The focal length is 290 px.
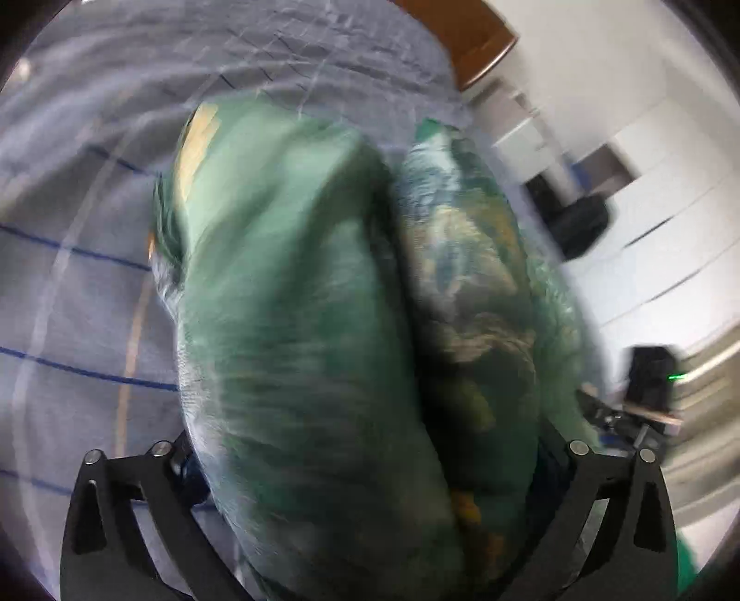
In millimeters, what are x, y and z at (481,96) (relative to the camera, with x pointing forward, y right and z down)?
(1278, 674, -1260)

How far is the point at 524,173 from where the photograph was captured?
1437 mm

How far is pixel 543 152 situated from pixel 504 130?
321mm

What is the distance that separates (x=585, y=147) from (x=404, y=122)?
231.5 centimetres

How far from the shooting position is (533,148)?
49.02 inches

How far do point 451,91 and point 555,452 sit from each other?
1345 millimetres

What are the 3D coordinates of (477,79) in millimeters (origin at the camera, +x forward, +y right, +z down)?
(1213, 648, -1355)

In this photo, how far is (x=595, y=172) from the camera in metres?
1.600

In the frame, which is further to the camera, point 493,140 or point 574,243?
point 574,243

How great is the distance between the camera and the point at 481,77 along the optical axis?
1198mm

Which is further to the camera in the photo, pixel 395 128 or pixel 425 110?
pixel 425 110

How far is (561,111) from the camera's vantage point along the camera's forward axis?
131.5cm

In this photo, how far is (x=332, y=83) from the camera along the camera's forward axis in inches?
11.85

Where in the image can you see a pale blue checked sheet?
[78, 287]

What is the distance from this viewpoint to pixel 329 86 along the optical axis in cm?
29.1

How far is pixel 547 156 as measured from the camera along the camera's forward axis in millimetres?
1289

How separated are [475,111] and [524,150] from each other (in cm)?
37.2

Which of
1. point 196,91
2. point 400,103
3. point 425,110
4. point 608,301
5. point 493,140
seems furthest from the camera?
point 608,301
